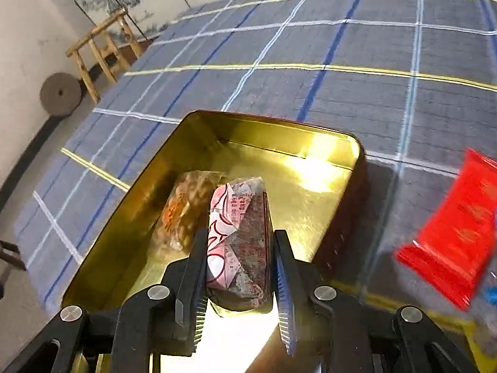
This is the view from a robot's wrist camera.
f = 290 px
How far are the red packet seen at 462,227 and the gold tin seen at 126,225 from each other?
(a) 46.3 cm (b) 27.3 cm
(b)
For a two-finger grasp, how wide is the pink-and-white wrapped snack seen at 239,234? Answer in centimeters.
2.3 cm
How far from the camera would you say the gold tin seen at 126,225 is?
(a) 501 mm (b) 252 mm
(b)
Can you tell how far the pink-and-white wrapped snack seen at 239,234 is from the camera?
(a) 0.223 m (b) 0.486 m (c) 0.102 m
(c)
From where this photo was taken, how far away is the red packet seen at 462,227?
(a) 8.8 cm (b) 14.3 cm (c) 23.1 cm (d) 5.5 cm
(b)
